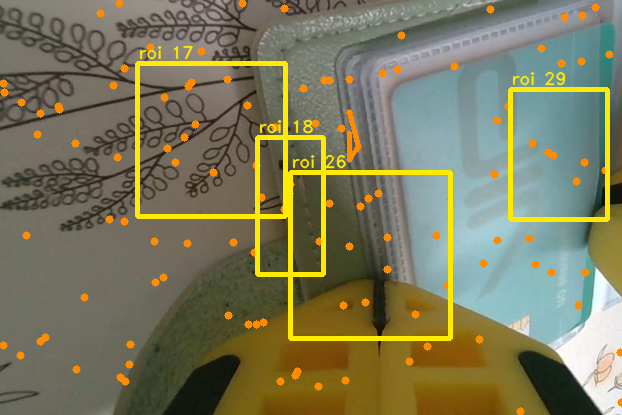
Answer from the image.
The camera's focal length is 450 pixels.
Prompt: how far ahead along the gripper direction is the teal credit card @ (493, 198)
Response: Approx. 1.1 cm

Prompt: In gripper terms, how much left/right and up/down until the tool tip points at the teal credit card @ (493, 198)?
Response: 2.4 cm right, then 2.0 cm up

